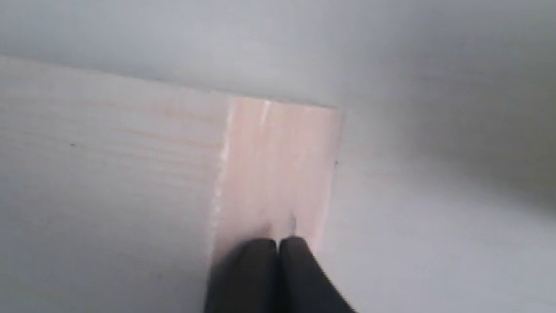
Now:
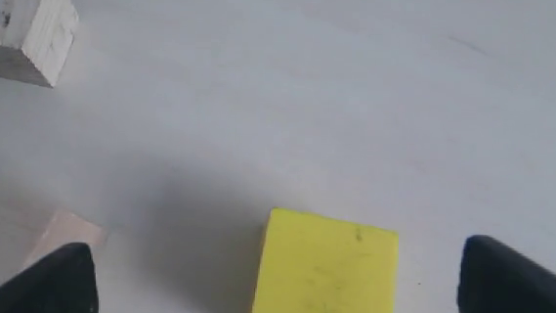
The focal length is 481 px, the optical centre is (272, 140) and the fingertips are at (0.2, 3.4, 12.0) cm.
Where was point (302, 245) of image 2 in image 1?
out of view
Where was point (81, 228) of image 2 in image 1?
[296, 118]
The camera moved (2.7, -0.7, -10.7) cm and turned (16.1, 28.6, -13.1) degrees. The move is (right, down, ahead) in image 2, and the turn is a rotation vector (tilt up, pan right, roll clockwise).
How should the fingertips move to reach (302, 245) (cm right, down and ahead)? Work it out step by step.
In image 1: out of view, so can't triangulate
Depth: about 21.5 cm
Right of the camera = (x - centre x) * depth / focal length = (302 - 272) * 21.5 / 481 = 1.3 cm
Down from the camera = (y - centre y) * depth / focal length = (245 - 140) * 21.5 / 481 = 4.7 cm
Offset = (right, down, depth) - fingertips = (1.3, 4.7, 21.5) - (0.2, 3.4, 12.0) = (1.1, 1.3, 9.5) cm
Would the fingertips close on that exact spot? no
